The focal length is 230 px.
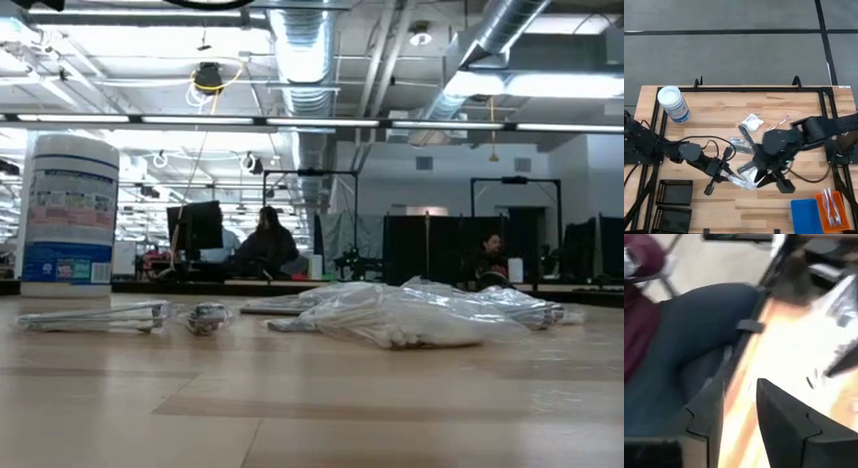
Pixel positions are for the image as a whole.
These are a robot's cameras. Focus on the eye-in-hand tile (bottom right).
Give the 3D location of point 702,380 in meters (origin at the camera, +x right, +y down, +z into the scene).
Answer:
(-0.129, 0.097, 0.772)

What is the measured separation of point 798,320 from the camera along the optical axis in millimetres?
511

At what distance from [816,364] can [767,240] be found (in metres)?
0.371

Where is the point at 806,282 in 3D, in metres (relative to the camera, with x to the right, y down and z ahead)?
(0.147, -0.156, 0.548)

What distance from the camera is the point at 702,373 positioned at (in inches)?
30.73

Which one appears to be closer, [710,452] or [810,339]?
[710,452]

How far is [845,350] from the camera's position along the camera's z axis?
0.621 ft

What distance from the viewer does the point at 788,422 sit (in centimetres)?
7.0

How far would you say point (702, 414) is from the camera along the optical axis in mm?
69

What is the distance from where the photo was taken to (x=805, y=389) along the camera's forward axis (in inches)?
17.54

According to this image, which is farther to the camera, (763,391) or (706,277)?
(706,277)

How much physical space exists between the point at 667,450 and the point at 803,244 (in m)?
0.616

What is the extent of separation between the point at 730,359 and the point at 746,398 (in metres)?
0.093

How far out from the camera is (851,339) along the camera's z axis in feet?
0.621

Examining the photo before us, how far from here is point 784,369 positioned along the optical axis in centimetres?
47.3

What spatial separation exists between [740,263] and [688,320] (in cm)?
115.9

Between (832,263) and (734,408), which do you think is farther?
(734,408)
